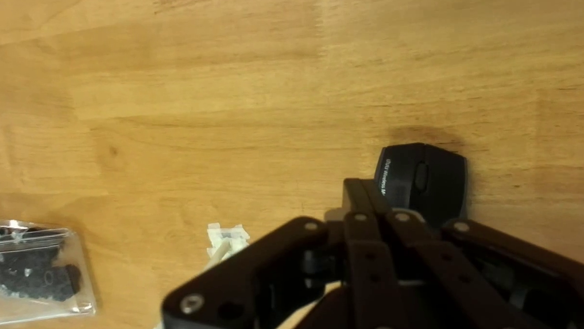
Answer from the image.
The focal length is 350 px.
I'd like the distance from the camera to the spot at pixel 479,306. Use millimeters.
Depth: 76 millimeters.

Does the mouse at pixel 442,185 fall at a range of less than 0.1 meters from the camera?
No

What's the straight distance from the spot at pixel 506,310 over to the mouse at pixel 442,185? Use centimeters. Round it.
My estimate is 16 centimeters.

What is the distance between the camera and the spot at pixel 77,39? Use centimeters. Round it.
The camera is 32 centimeters from the spot at pixel 77,39.

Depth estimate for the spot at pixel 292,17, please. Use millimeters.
Roughly 253 millimeters.

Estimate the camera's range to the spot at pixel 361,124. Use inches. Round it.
Its depth is about 10 inches.

